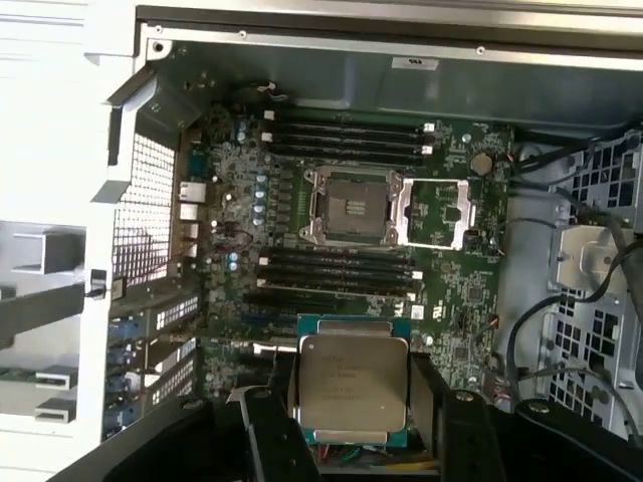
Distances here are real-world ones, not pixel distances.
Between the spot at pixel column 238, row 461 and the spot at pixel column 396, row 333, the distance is 0.079 metres.
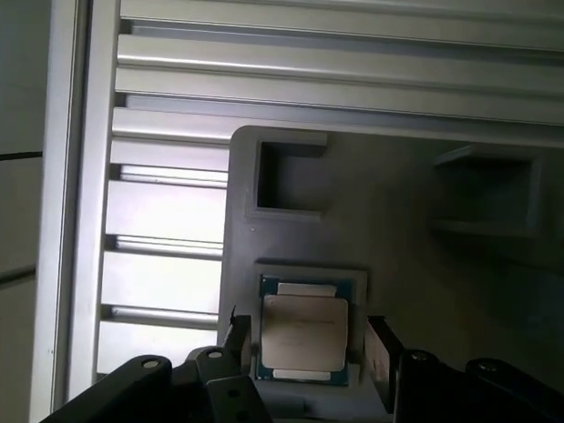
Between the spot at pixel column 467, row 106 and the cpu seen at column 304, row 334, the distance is 0.150 metres.
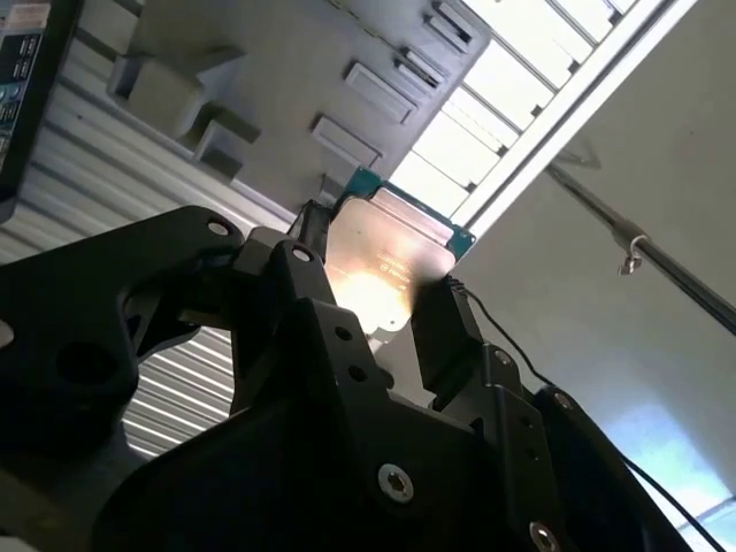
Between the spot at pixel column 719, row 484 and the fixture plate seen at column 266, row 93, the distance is 2.568 metres.
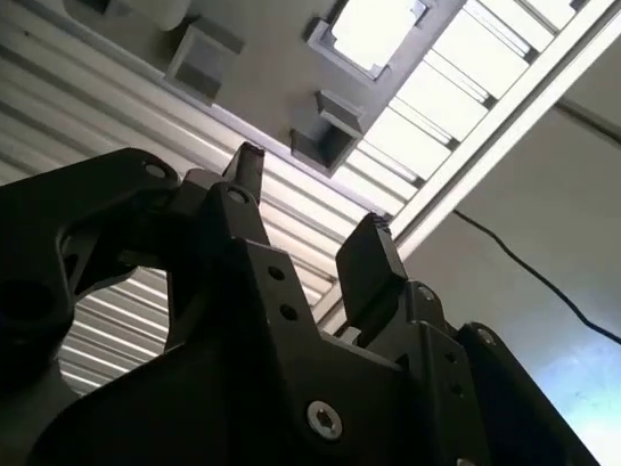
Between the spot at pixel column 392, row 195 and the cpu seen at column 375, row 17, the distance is 0.144 metres.
